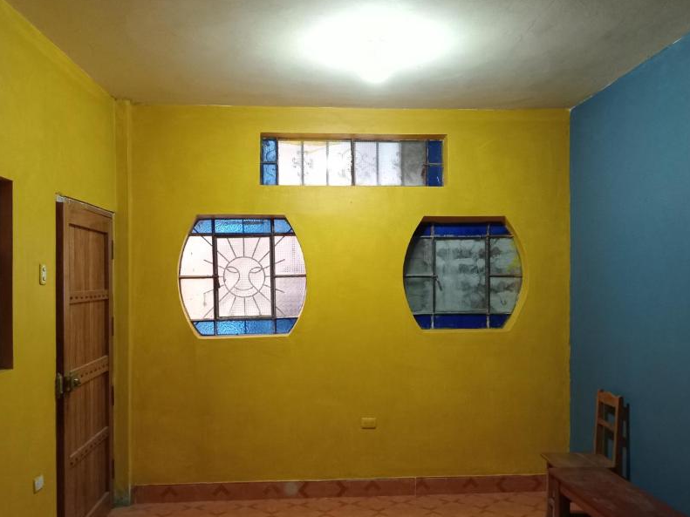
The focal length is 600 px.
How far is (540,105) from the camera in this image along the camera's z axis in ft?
14.9

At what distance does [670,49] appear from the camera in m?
3.39

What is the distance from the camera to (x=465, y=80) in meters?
3.96

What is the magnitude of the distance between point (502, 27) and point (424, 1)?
545 mm

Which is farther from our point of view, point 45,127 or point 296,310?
point 296,310

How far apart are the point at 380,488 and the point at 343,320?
1.29 meters

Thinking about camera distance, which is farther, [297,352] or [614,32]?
[297,352]

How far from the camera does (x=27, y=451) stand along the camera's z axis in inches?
115

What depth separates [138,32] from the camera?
3121 mm

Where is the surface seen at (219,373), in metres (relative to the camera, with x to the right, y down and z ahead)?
(-0.93, 0.85, 4.36)

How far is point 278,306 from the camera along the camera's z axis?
15.0ft

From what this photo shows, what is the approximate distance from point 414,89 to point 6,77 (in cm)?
246

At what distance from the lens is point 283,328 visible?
15.1ft

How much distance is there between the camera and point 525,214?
4.62 meters

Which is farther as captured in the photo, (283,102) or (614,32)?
(283,102)

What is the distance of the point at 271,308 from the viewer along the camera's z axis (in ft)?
15.0

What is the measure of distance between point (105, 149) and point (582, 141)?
3.38 meters

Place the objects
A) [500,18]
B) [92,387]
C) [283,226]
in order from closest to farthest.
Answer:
[500,18] < [92,387] < [283,226]

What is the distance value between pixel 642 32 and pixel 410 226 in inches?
75.7

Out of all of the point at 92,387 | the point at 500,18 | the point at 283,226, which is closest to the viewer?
the point at 500,18

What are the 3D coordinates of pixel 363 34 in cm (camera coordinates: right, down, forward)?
(9, -117, 319)

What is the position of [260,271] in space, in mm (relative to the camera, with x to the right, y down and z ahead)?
(-651, 103, 4577)

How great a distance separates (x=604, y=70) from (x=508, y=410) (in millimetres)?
2466
